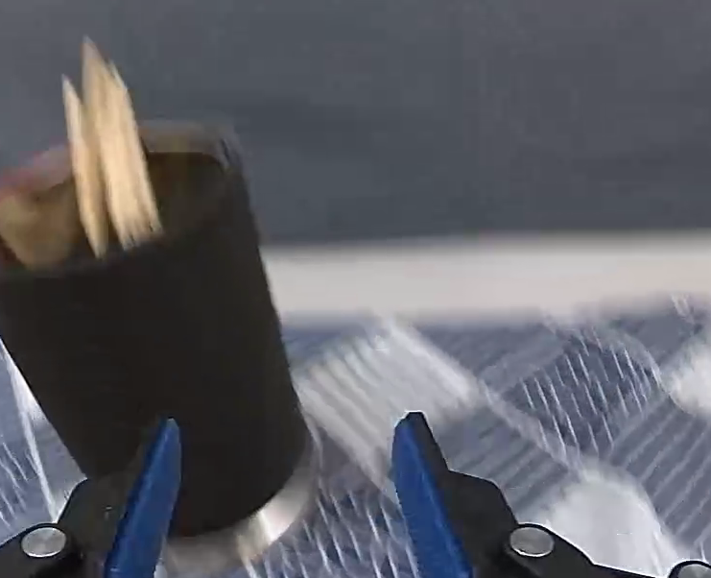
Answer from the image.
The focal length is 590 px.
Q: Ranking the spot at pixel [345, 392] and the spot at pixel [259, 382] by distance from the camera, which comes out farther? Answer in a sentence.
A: The spot at pixel [345, 392] is farther.
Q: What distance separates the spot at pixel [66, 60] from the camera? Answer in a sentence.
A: Its depth is about 34.6 centimeters.
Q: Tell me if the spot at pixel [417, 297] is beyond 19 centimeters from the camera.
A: Yep
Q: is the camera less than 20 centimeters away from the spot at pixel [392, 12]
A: Nope
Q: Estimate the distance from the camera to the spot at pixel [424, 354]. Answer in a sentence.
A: It's 33.6 centimeters away.
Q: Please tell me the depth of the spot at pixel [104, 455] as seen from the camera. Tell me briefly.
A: Around 19.8 centimeters.
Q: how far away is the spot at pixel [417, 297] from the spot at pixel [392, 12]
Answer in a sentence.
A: They're about 17.7 centimeters apart.
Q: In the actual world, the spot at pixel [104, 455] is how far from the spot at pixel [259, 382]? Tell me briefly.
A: Approximately 6.5 centimeters.
